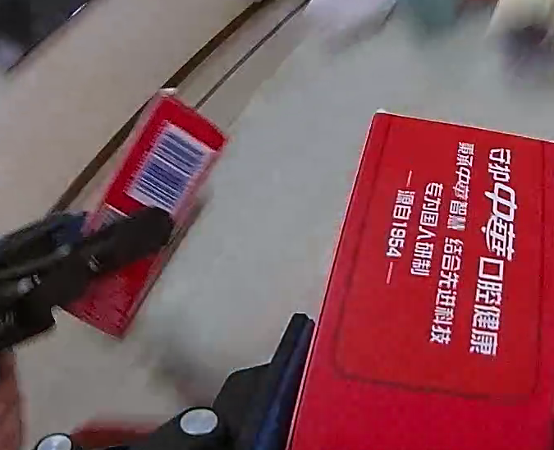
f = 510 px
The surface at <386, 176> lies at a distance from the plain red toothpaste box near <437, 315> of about 0.035 m.
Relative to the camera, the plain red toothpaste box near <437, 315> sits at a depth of 0.092 m.
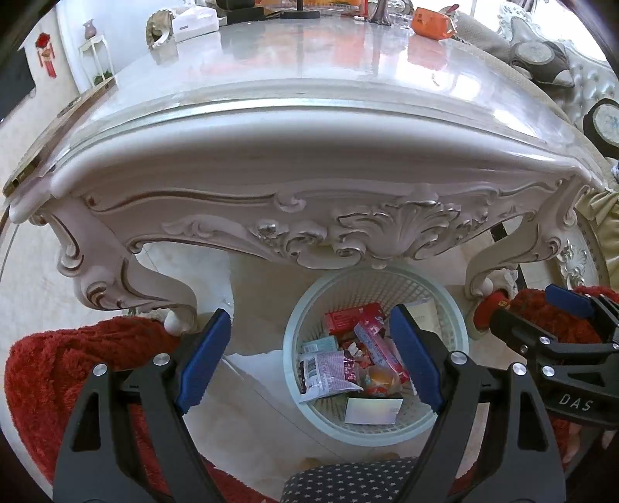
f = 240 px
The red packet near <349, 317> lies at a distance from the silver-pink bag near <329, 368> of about 0.105 m.
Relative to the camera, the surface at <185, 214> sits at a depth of 0.181 m.
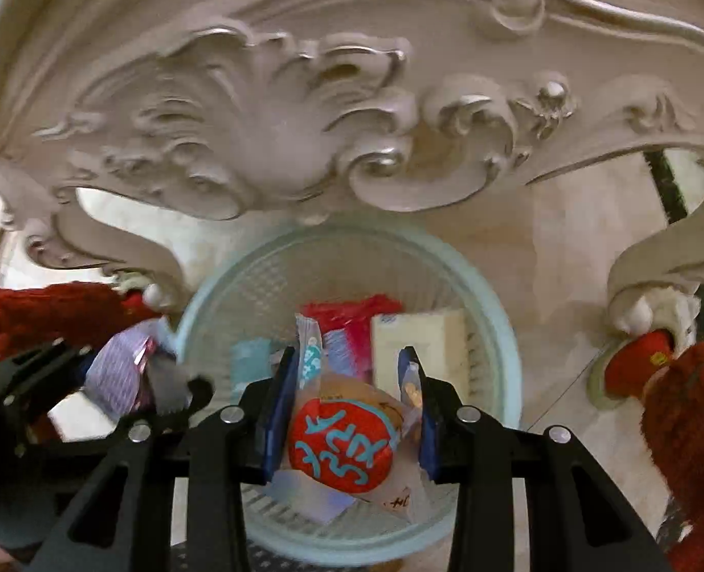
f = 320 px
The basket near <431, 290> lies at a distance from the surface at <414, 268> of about 0.019 m.
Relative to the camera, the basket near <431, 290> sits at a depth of 0.209 m.
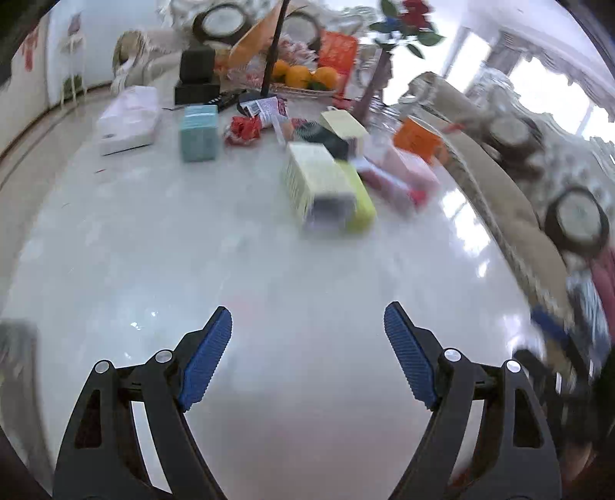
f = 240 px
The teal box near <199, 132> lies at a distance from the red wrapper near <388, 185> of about 0.245 m.
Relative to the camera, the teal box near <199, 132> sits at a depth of 0.236 m.
